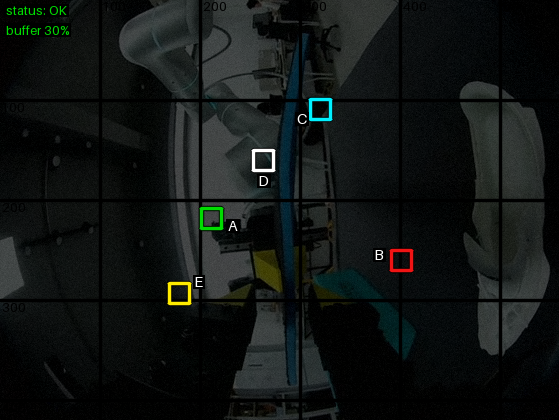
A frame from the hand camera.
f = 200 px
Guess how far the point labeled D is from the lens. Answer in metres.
0.4 meters

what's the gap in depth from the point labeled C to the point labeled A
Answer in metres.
0.9 meters

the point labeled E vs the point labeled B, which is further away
the point labeled E

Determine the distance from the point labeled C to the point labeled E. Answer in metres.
3.7 meters

